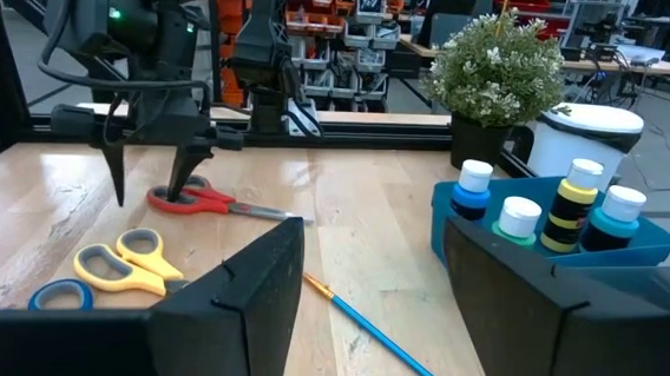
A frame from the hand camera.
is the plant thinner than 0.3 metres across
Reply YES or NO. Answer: YES
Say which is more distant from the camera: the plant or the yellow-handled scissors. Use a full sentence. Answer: Comparing how far the plant and the yellow-handled scissors are from the camera, the farther is the plant.
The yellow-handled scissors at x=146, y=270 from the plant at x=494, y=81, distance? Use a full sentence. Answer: Taking depth into account, the yellow-handled scissors at x=146, y=270 and the plant at x=494, y=81 are 0.441 metres apart.
